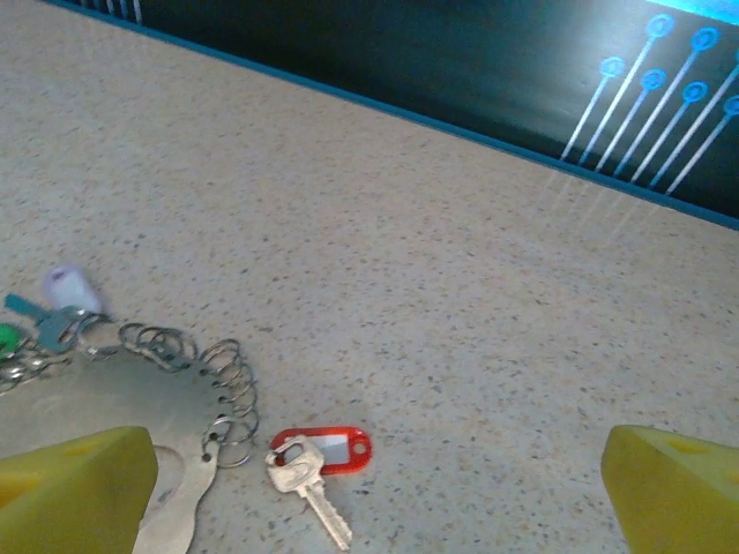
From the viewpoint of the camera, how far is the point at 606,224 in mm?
387

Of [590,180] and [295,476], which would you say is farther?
[590,180]

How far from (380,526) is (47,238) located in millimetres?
255

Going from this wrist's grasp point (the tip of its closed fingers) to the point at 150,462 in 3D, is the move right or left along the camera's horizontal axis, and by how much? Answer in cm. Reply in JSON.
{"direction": "left", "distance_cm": 4.7}

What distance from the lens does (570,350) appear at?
28.5 cm

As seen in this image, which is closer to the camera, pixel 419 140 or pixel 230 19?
pixel 419 140

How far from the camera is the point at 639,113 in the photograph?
0.420m

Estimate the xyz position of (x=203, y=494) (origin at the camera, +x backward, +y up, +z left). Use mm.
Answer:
(-194, -92, 73)

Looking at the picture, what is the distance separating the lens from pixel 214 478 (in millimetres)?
200

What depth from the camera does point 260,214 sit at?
322 mm

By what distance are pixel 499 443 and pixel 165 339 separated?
7.29 inches

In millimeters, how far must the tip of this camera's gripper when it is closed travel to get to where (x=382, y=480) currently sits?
133

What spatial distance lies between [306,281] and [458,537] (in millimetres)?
164

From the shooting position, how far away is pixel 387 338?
26.8 centimetres

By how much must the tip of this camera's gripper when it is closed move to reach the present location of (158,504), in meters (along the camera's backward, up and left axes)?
(-0.095, -0.059, 0.090)

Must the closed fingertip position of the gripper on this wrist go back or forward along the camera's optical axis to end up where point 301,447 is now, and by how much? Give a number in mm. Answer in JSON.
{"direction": "forward", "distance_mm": 123}

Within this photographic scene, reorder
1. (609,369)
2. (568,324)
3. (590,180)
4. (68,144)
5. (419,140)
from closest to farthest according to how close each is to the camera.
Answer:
1. (609,369)
2. (568,324)
3. (68,144)
4. (419,140)
5. (590,180)

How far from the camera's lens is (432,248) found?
12.89 inches

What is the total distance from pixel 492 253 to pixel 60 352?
276 mm

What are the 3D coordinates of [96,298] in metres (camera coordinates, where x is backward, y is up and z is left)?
(-0.252, -0.009, 0.154)

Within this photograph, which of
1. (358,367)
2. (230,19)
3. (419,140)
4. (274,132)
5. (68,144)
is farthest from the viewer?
(230,19)

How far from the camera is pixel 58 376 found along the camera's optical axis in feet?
0.719

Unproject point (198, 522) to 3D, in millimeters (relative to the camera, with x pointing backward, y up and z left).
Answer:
(-188, -101, 73)

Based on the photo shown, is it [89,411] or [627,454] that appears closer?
[627,454]

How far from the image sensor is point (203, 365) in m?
0.234

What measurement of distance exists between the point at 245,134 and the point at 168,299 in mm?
186

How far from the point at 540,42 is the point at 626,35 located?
6.9cm
